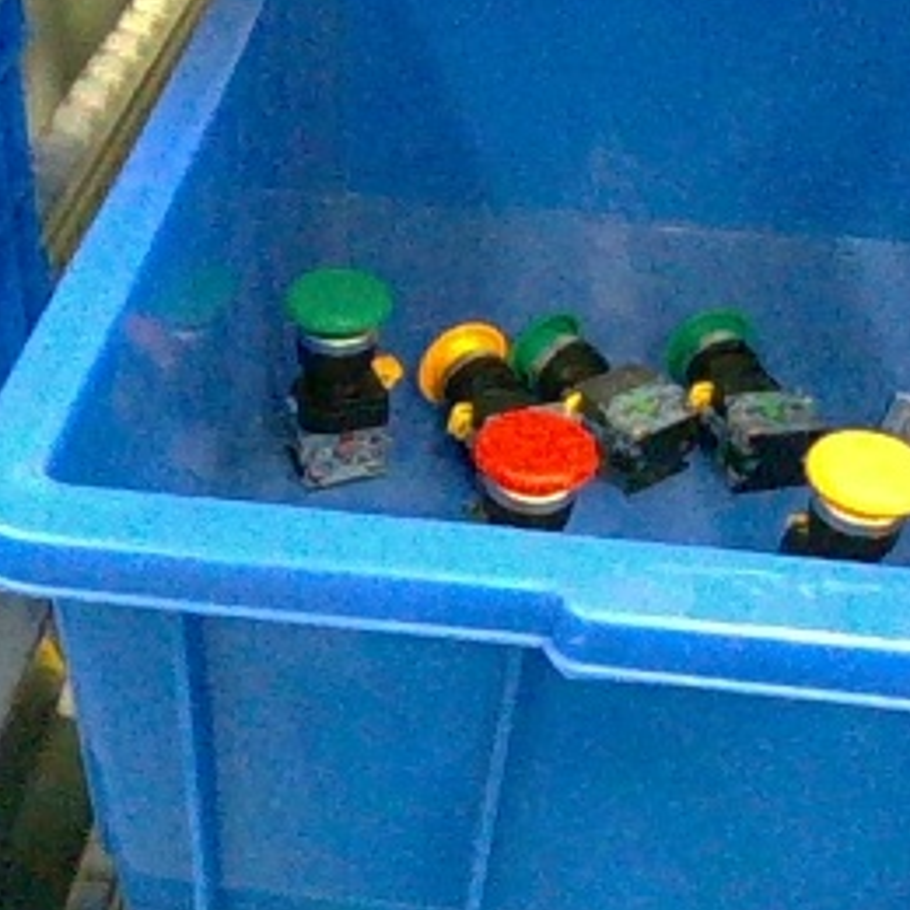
For someone opposite the camera, to bring the yellow button located at (869,474) closer to the red button located at (537,453), should I say move it to your right or left?
=> right
Would the yellow button located at (869,474) be right of centre in a horizontally flipped copy of this image?
=> no
